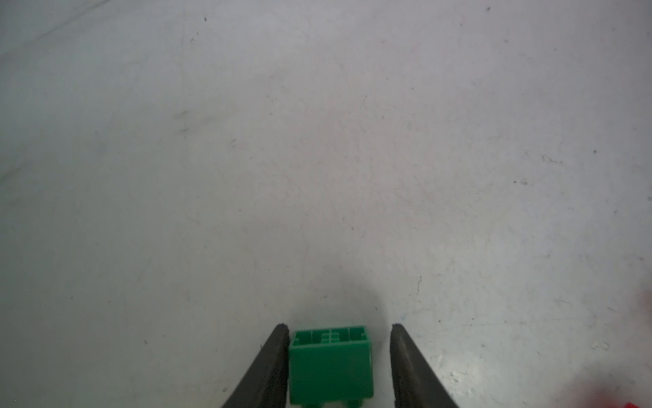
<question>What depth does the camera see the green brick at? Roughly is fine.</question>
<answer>Approx. 8 cm.</answer>
